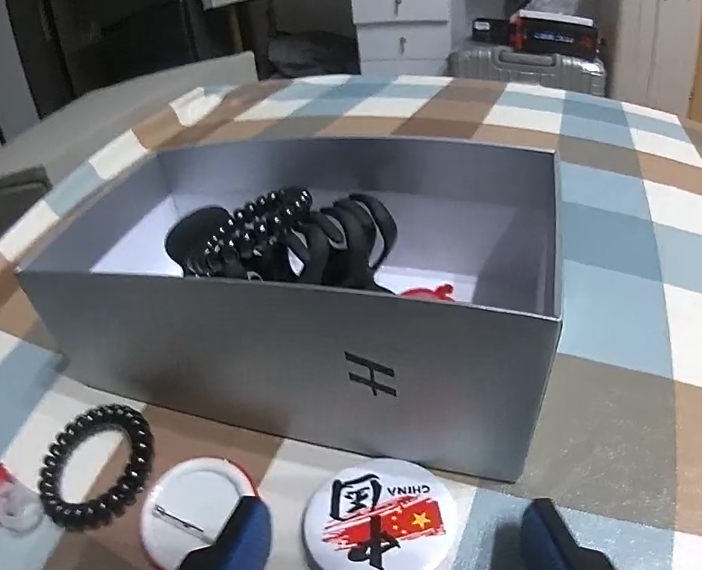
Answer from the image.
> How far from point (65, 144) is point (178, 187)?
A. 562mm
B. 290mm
B.
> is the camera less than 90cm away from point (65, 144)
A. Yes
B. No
A.
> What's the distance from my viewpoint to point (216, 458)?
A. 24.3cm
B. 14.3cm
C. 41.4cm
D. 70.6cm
B.
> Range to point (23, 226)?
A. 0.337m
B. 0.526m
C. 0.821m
A.
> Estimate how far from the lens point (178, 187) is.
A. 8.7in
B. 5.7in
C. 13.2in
A.
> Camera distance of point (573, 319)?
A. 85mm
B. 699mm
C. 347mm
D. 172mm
D.
